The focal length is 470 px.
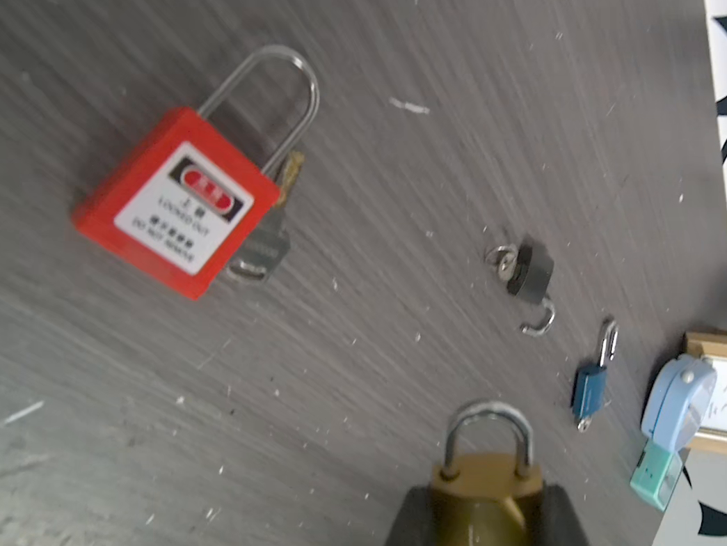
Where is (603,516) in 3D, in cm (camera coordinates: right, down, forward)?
(25.5, 24.3, 46.1)

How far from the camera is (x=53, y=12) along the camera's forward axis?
0.157 metres

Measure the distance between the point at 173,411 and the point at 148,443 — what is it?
0.012 metres

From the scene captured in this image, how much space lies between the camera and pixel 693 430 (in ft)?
1.541

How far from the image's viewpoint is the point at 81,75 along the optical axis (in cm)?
16.3

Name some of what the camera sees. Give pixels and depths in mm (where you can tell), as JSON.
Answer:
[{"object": "red padlock", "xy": [177, 201], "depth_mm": 164}, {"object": "loose key", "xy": [267, 235]}, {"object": "brass padlock", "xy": [484, 524], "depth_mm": 85}]

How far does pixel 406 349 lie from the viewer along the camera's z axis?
25.8 centimetres

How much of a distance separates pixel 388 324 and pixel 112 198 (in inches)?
5.16

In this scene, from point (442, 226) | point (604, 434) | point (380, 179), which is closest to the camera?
point (380, 179)

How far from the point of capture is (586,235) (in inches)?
13.11

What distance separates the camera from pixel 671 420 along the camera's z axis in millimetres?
436

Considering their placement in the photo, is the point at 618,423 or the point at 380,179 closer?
the point at 380,179

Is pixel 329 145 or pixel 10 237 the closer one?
pixel 10 237

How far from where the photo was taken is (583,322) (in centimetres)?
35.6

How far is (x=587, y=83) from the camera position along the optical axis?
0.965 ft

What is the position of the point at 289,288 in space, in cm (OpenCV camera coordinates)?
(-2.8, 0.6, 21.4)

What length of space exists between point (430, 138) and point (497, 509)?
183 mm

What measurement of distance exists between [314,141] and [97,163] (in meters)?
0.073
